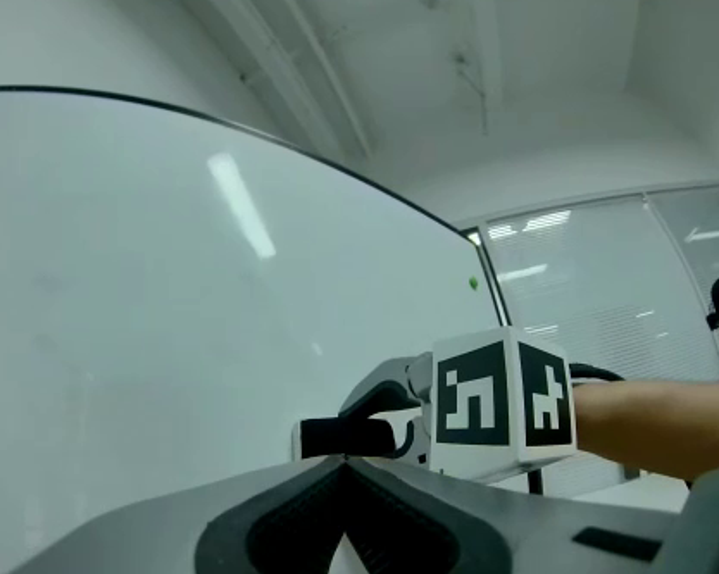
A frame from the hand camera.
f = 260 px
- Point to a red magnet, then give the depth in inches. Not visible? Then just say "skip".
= skip
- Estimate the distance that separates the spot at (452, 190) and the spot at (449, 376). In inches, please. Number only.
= 76.6
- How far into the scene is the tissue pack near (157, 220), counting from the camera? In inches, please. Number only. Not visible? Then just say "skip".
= skip
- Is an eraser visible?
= Yes.
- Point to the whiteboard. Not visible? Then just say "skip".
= (99, 342)
